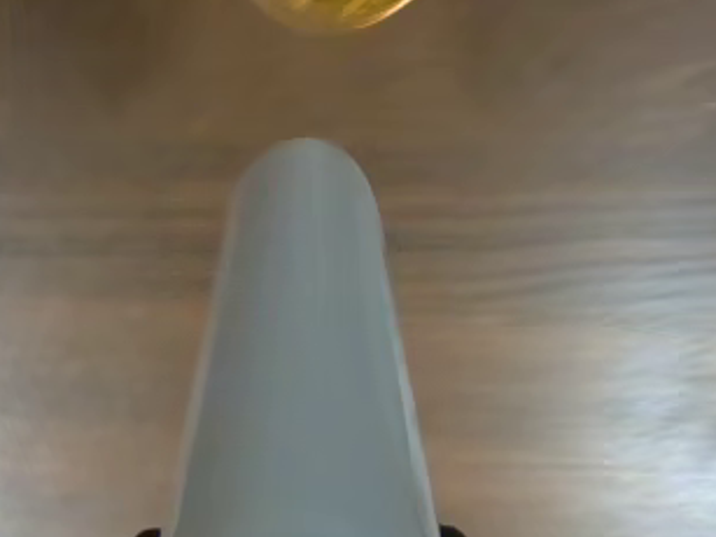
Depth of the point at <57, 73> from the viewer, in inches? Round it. roughly 7 in
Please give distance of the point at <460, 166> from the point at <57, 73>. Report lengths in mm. roughly 107 mm
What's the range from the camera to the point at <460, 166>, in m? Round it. roughly 0.21 m
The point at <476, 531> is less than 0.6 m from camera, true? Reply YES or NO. YES
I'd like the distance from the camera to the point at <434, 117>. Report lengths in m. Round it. roughly 0.20 m
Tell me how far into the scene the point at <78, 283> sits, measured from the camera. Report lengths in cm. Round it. roughly 21 cm
